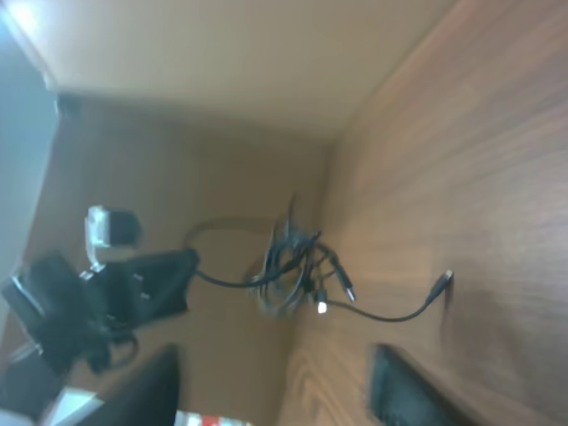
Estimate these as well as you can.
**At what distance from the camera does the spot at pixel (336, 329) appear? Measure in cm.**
Depth: 73.9 cm.

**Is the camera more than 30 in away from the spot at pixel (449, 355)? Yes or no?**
No

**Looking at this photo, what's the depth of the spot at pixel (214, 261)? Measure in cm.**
Roughly 107.0 cm.

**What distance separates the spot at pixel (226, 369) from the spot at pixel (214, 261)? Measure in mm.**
The distance is about 281 mm.

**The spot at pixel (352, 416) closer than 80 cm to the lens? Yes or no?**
Yes

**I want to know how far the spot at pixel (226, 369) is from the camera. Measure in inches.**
Its depth is about 40.9 in.

